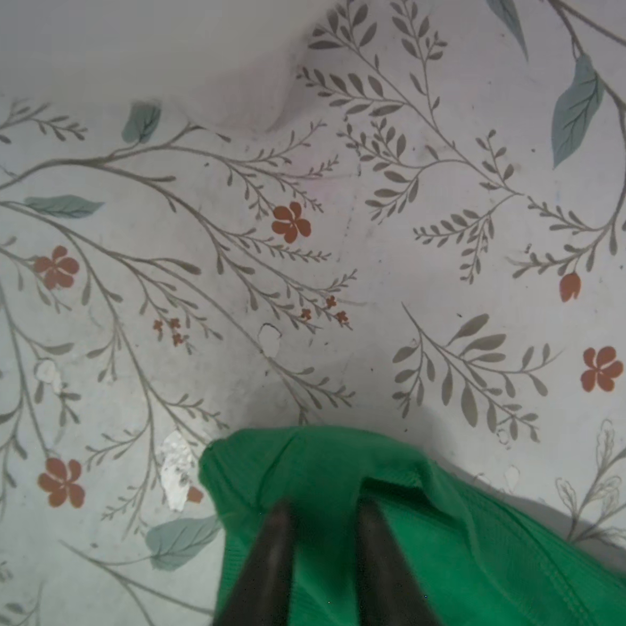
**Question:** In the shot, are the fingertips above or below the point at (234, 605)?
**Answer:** Above.

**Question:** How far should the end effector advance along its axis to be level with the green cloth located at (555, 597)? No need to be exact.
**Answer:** About 1 cm.

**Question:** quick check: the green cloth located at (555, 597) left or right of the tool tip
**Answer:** Right.

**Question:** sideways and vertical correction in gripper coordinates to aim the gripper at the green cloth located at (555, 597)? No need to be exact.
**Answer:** 8 cm right / 6 cm down.

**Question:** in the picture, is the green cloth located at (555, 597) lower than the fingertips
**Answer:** Yes.

